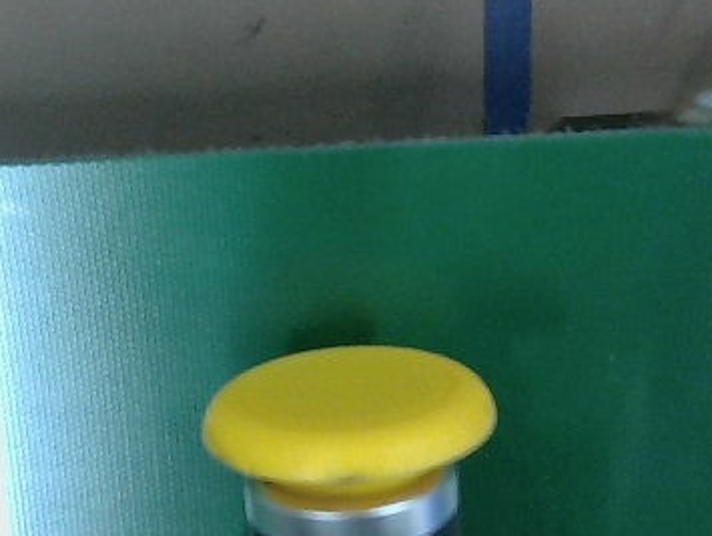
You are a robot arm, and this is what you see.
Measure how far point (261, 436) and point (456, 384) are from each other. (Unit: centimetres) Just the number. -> 2.9
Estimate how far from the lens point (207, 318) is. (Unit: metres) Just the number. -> 0.151
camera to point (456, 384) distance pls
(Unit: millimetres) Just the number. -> 133
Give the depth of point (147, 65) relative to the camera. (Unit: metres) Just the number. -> 0.213
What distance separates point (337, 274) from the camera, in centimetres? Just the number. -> 15.0
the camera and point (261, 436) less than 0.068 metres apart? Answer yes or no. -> no
